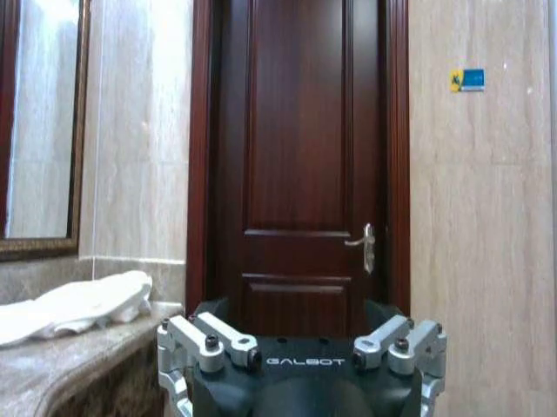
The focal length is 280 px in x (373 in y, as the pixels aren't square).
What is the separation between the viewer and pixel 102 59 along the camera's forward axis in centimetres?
118.5

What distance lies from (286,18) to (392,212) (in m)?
0.762

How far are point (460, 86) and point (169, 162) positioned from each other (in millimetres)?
1144

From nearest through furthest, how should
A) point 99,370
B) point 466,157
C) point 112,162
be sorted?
point 99,370 < point 466,157 < point 112,162

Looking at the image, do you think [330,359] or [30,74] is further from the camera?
[30,74]

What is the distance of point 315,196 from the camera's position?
1181 millimetres

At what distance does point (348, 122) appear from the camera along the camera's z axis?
1.185 meters

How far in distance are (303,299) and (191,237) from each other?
1.581 feet

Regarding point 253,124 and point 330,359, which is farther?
point 253,124

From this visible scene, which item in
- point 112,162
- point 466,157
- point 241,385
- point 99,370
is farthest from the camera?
point 112,162

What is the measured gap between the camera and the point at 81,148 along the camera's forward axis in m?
1.038

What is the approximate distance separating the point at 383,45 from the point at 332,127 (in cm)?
31.2

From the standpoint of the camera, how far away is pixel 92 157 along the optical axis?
1135 mm

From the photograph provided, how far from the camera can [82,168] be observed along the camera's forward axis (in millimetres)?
1044

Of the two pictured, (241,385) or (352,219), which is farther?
(352,219)

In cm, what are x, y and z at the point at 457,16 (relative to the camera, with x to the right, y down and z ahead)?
(67.2, -55.6, 108.0)

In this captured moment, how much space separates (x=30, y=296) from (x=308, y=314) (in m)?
0.926

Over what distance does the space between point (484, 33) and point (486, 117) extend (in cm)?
24.3

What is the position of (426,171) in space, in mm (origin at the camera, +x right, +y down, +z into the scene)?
(539, -110, 1056)

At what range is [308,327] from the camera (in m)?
1.154

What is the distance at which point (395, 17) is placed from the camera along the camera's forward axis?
108.9cm

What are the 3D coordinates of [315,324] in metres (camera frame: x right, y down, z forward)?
(0.139, 0.345, 1.152)

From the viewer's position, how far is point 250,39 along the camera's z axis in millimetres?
1239
